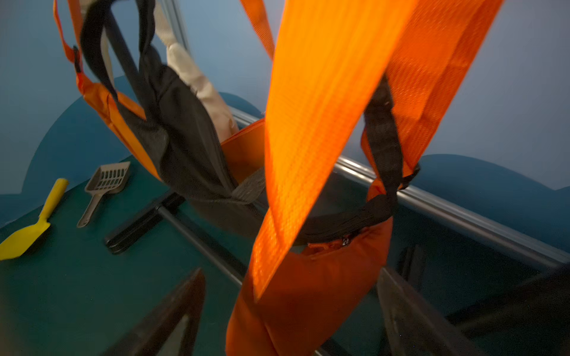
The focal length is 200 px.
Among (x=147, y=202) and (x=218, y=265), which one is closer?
(x=218, y=265)

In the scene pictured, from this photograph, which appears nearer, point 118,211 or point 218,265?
point 218,265

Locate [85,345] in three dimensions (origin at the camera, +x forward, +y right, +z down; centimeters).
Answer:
(34.6, -34.4, 28.3)

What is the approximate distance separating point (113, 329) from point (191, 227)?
21.0 centimetres

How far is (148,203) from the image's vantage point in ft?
1.82

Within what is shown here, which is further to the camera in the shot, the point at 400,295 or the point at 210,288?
the point at 210,288

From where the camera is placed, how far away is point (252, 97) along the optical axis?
27.03 inches

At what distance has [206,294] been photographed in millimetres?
402

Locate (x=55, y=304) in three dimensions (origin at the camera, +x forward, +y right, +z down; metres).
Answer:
(0.386, -0.443, 0.243)

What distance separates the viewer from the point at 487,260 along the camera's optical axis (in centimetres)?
46.3

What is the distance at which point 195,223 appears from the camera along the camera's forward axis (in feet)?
1.67

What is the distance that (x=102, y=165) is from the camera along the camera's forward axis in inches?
24.67

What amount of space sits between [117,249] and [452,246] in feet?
2.59

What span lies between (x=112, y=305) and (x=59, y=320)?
86 millimetres

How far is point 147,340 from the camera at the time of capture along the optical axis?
0.06 m

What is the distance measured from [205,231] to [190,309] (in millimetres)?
448

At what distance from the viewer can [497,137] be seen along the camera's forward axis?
36.7cm

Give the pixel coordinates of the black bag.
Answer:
[185, 148]
